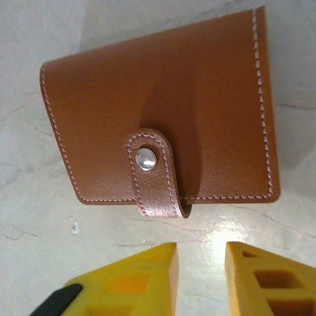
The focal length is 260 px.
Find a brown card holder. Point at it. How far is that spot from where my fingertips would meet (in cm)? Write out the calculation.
Where the fingertips would meet: at (201, 256), depth ≈ 9.3 cm
Brown card holder: at (161, 112), depth ≈ 10.4 cm
Ahead = object depth - fingertip depth = 10.4 - 9.3 = 1.1 cm
Right of the fingertips ≈ -1.6 cm
Down from the fingertips ≈ -5.4 cm
Straight-line distance = sqrt(ahead^2 + right^2 + down^2) = sqrt(1.1^2 + (-1.6)^2 + (-5.4)^2) = 5.7 cm
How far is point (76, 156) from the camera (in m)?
0.124
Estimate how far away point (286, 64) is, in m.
0.106
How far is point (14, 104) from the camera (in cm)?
15.8
